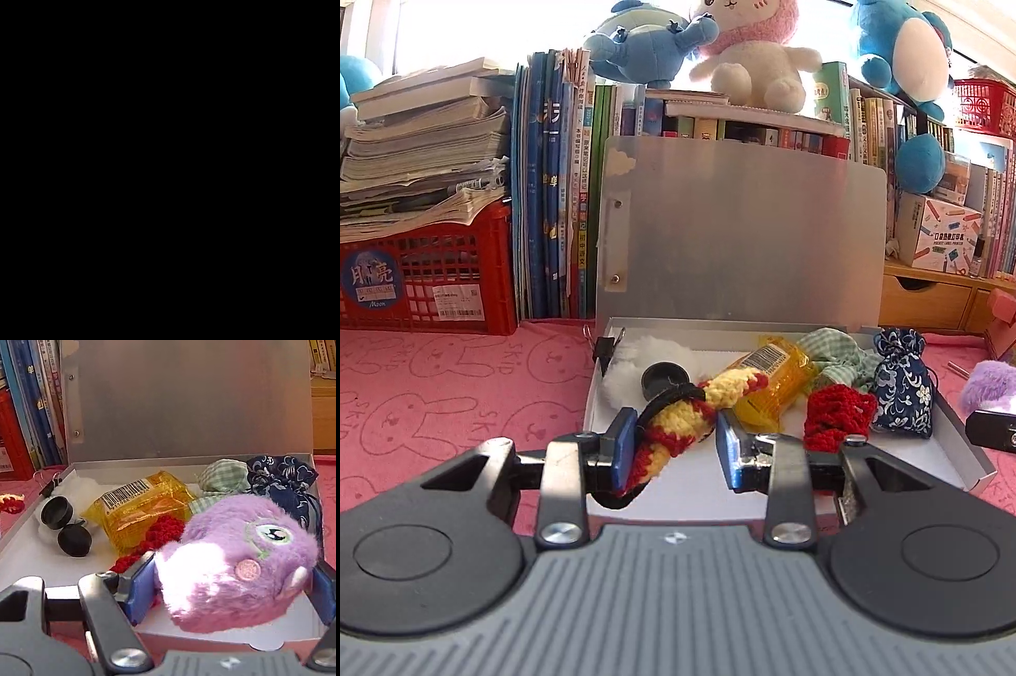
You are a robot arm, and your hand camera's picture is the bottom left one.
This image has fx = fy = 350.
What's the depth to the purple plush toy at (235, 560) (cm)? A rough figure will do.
The camera is 11 centimeters from the purple plush toy at (235, 560).
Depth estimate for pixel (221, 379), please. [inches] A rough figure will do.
Roughly 15 inches.
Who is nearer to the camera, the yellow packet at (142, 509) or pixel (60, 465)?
The yellow packet at (142, 509), by the look of it.
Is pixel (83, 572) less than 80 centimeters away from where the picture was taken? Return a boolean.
True
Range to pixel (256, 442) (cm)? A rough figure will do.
Its depth is about 38 centimeters.
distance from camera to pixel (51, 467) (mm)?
Close to 516 millimeters.
